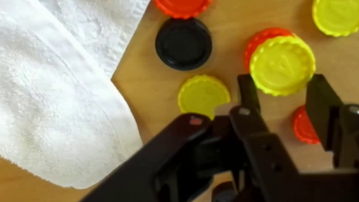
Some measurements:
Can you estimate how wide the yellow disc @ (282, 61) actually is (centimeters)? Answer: About 3.2 cm.
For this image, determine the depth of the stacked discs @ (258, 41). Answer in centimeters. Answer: About 17.4 cm.
